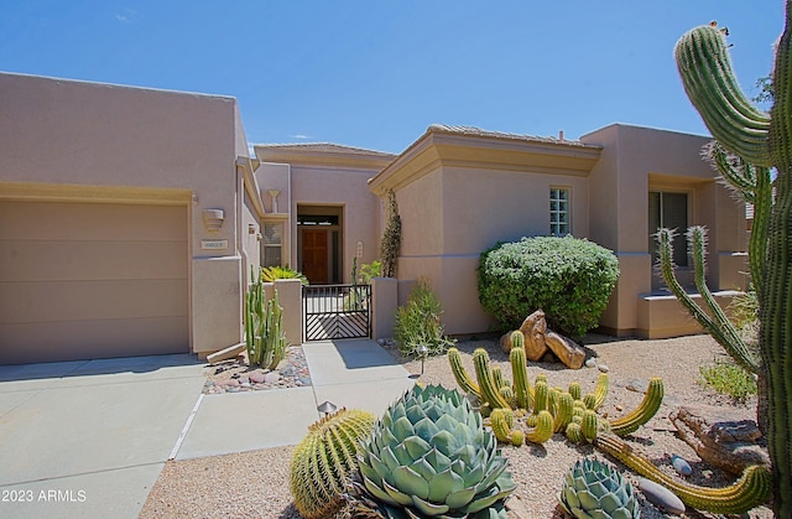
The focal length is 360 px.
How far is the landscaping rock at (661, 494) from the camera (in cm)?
267.2
